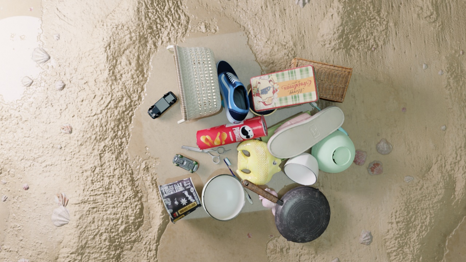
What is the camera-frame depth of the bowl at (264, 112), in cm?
113.2
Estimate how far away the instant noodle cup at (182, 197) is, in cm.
111.3
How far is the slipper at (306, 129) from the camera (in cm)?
109.4
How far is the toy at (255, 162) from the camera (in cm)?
112.6
